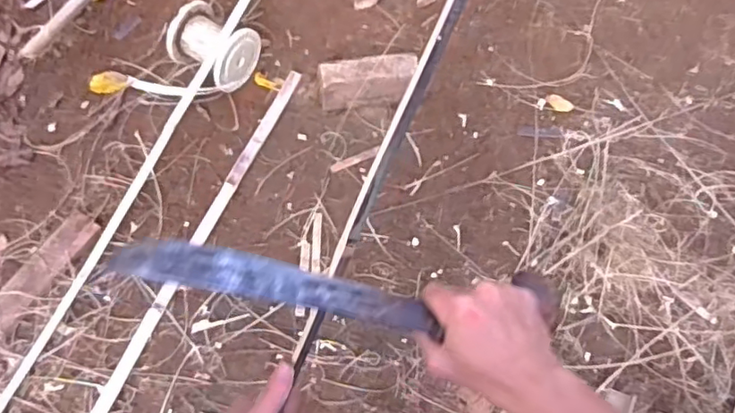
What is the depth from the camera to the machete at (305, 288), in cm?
48.4
